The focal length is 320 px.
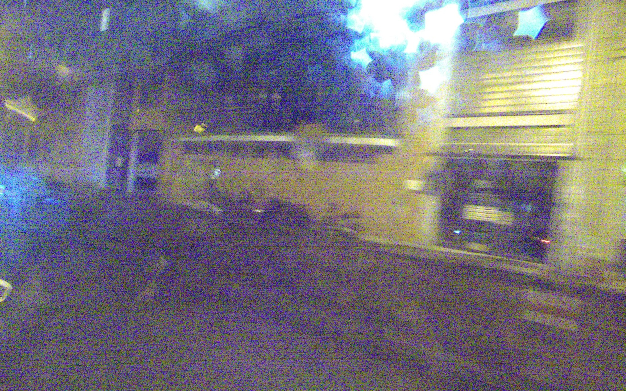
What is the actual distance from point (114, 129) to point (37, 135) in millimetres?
10939

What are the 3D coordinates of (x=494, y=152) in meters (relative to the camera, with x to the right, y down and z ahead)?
(5.30, -1.46, 9.46)

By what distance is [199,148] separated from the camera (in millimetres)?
16206

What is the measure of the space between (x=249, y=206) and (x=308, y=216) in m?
2.95

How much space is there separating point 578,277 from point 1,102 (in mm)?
30802

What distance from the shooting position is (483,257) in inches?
361

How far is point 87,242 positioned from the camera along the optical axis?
22.4 ft

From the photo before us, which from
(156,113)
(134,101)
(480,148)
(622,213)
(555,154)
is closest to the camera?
(622,213)

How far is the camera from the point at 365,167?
11206 millimetres

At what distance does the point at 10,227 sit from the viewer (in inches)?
294

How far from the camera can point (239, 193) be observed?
14395 millimetres

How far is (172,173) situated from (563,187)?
54.6 feet

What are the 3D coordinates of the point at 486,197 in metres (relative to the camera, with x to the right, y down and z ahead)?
(4.99, -0.19, 9.35)

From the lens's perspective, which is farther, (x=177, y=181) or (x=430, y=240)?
(x=177, y=181)

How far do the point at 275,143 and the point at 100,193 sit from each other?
476 inches

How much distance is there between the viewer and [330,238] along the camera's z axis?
10.8m

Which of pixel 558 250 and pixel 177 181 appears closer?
pixel 558 250

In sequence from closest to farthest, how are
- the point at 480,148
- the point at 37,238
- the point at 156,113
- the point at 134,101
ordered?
the point at 37,238 → the point at 480,148 → the point at 156,113 → the point at 134,101

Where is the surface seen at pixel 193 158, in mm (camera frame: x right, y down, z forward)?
(-6163, -2244, 16406)

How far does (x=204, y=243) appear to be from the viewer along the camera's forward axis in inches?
305

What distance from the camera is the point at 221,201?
13869 millimetres

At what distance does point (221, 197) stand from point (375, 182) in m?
6.78

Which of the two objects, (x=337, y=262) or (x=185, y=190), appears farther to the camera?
(x=185, y=190)
